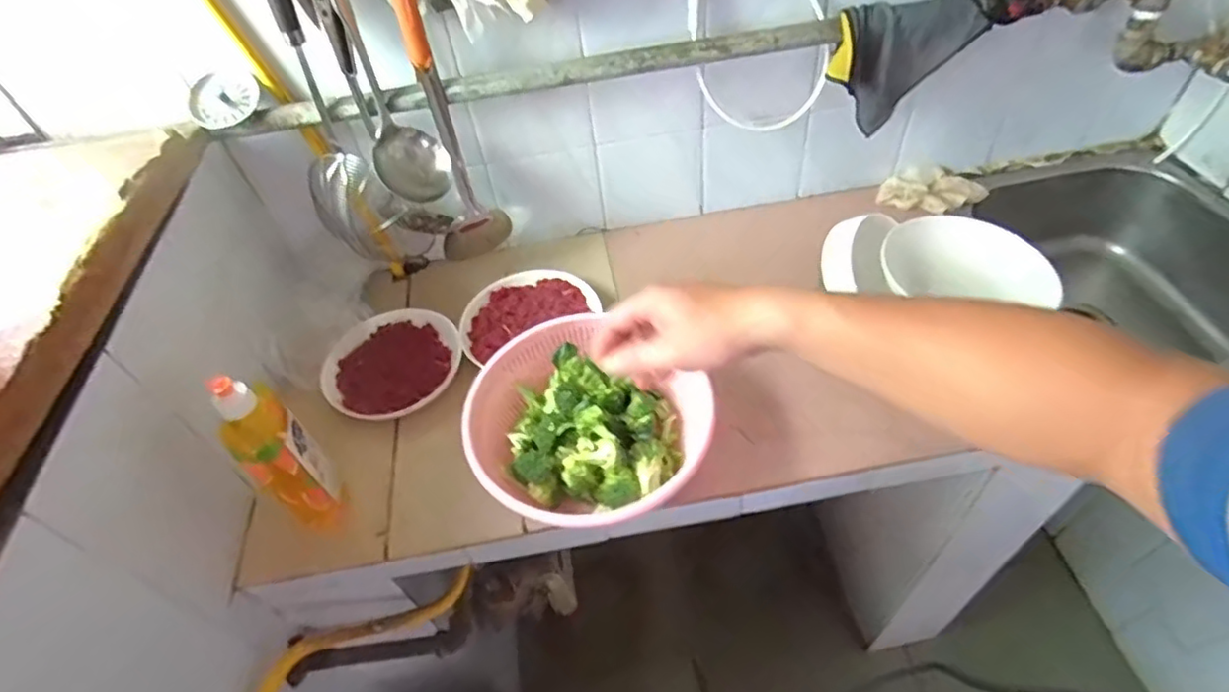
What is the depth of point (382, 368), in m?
0.778
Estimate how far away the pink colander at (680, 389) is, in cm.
67.5
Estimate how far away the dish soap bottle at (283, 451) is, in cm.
60.5
